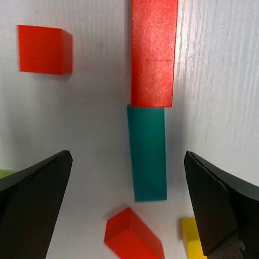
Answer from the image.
**Question:** From this vantage point, how far off is the teal bar near (147, 153), in cm?
**Answer:** 14.9

**Question:** how much deeper in the frame is point (198, 125) than the red bar near (152, 51)
Give it in cm.
**Answer:** 3.6

**Question:** Point (249, 176) closer than 10 cm to the lens? True or false?
**Answer:** false

**Question:** Can you estimate how far the teal bar near (147, 153) is from point (249, 176), in cm?
**Answer:** 9.1

**Question:** What distance separates point (156, 236) from the camera, in cm?
**Answer:** 18.5

